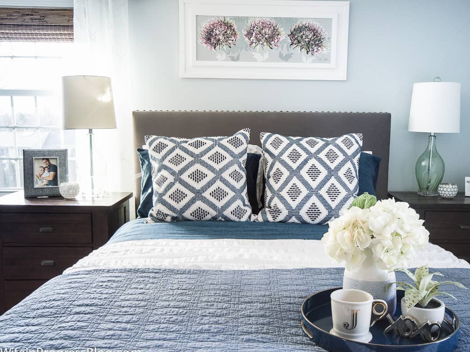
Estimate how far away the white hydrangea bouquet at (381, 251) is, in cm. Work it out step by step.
Edges: (390, 198), (347, 288)
Real size ≈ 24.6 cm
Size in the image = √((390 − 347)² + (288 − 198)²) = 100 px
Focal length ≈ 420 px
Depth = focal length × real size / size in the image = 420 × 24.6 / 100 = 103.3 cm
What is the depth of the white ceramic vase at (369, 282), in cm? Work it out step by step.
Edges: (344, 270), (396, 299)
Real size ≈ 15.7 cm
Size in the image = √((396 − 344)² + (299 − 270)²) = 60 px
Depth = focal length × real size / size in the image = 420 × 15.7 / 60 = 109.9 cm
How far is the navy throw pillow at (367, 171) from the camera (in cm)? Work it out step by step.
Edges: (365, 151), (359, 195)
Real size ≈ 25.4 cm
Size in the image = √((365 − 359)² + (195 − 151)²) = 44 px
Depth = focal length × real size / size in the image = 420 × 25.4 / 44 = 242.5 cm
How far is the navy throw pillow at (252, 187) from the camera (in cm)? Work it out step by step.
Edges: (254, 153), (252, 213)
Real size ≈ 34.2 cm
Size in the image = √((254 − 252)² + (213 − 153)²) = 60 px
Depth = focal length × real size / size in the image = 420 × 34.2 / 60 = 239.4 cm
